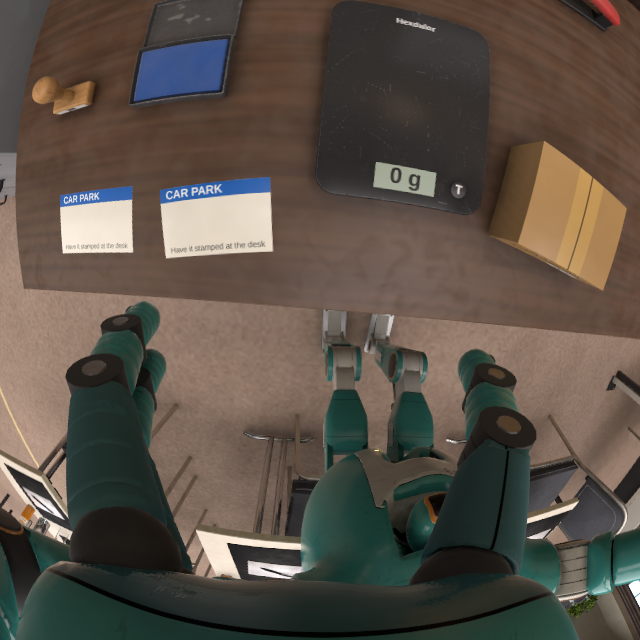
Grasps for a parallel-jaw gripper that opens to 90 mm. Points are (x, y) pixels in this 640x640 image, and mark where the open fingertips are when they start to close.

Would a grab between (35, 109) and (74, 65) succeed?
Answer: Yes

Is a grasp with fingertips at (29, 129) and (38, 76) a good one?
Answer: No

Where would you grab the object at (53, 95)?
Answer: [[50, 114], [58, 72]]

